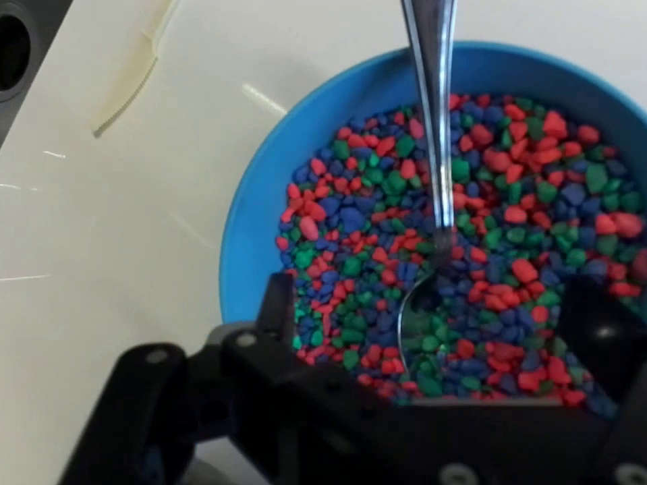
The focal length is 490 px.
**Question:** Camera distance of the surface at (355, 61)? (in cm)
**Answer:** around 25.5cm

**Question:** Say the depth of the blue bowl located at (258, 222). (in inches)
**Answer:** around 8.4in

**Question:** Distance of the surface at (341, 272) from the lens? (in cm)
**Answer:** around 22.8cm

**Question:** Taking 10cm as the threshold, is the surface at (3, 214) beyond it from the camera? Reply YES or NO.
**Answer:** YES

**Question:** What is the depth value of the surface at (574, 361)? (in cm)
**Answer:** around 18.6cm

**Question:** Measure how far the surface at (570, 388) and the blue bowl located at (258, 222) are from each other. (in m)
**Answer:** around 0.140m

